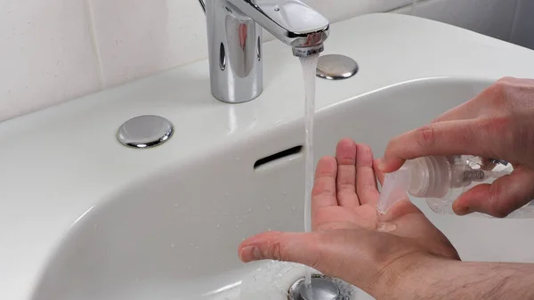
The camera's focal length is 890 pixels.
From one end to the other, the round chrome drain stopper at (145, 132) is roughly 46 mm.
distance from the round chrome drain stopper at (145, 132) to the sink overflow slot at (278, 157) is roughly 113 mm
